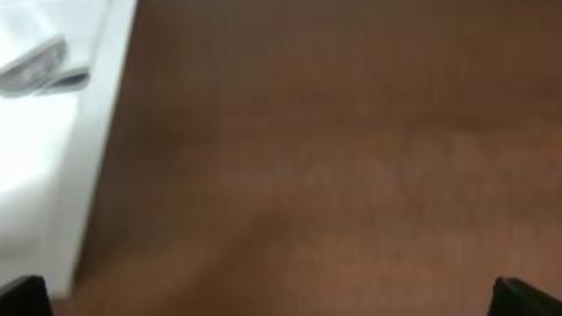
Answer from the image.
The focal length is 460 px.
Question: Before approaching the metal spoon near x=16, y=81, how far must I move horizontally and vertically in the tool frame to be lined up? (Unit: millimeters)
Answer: To line the gripper up with the metal spoon near x=16, y=81 in its own frame, it should move 175 mm to the left and 29 mm down.

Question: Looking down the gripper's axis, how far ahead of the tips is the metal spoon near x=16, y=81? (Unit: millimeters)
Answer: In the pointing direction, the distance still to close between the jaws and the metal spoon near x=16, y=81 is 231 mm.

